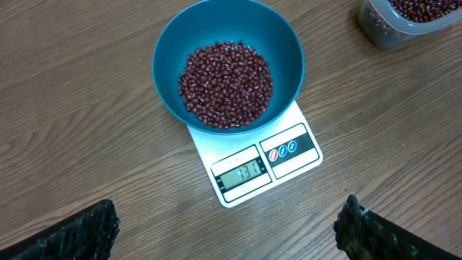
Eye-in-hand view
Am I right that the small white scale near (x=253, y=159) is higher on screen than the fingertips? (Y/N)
Y.
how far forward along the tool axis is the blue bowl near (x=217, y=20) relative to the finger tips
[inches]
10
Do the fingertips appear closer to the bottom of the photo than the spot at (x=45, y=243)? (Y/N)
N.
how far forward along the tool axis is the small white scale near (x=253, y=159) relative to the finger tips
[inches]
8
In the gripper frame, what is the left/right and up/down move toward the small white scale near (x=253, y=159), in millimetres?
right: 29 and down: 103
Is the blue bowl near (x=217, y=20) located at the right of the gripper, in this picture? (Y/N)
N.
